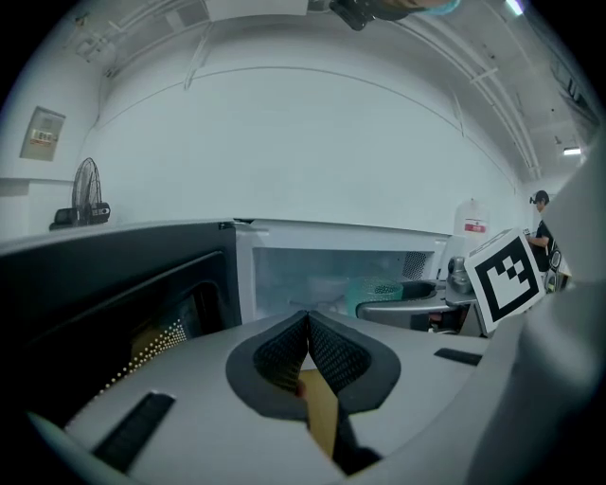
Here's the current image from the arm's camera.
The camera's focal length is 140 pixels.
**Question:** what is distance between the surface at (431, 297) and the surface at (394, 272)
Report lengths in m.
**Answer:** 0.179 meters.

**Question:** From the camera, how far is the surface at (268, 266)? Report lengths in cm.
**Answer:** 40.1 centimeters.

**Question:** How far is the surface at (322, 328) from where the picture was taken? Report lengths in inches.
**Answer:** 3.4 inches.

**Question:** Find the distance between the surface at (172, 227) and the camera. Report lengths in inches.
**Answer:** 2.2 inches.

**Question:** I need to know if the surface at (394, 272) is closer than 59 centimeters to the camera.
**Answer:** Yep.

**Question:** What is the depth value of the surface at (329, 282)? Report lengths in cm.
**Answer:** 44.1 centimeters.

